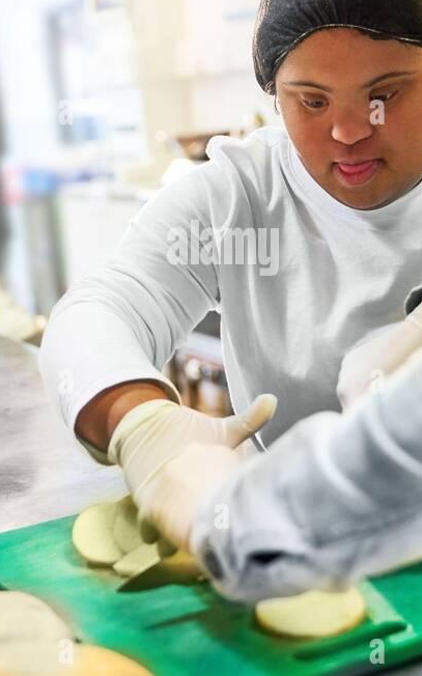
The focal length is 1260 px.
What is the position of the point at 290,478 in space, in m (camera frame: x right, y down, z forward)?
(0.05, 0.08, 0.74)

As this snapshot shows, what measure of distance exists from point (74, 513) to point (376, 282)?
0.52m

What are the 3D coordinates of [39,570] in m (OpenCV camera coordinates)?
(-0.15, 0.21, 1.14)

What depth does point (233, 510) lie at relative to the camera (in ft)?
2.54

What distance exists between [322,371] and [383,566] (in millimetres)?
892

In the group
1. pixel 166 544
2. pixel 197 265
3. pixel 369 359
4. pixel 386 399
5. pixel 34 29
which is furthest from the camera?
pixel 34 29

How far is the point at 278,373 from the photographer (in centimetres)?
165

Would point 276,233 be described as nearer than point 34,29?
Yes

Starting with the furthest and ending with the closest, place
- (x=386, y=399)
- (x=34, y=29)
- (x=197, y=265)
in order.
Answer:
(x=34, y=29) > (x=197, y=265) > (x=386, y=399)

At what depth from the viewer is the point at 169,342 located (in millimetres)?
1602

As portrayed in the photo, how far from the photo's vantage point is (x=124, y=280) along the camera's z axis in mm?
1544

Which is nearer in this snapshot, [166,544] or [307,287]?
[166,544]

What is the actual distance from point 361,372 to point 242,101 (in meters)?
4.67

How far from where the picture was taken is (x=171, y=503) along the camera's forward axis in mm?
996

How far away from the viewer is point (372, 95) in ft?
4.72

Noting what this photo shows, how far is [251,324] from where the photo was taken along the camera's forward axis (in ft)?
5.48

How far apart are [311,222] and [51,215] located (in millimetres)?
4893

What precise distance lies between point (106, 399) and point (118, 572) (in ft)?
0.80

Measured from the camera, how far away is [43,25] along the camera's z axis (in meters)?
7.52

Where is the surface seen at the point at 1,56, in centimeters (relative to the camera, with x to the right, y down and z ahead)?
(-126, -170, 756)

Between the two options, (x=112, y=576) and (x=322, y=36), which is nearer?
(x=112, y=576)

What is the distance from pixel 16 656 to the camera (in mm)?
835

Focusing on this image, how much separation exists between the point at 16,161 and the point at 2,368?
18.2ft
